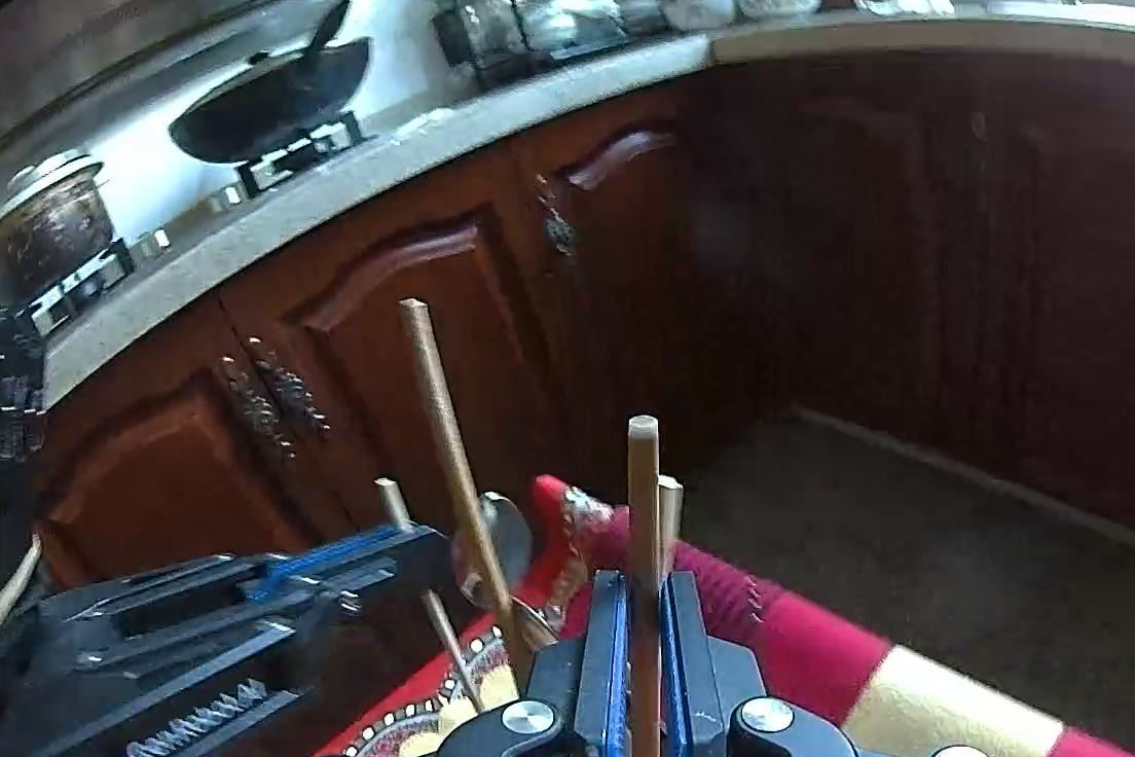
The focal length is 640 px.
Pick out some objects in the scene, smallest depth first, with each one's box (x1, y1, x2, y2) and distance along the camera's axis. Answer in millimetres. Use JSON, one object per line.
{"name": "metal spoon", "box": [451, 492, 555, 646], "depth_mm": 206}
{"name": "gas stove", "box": [236, 112, 364, 199], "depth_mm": 780}

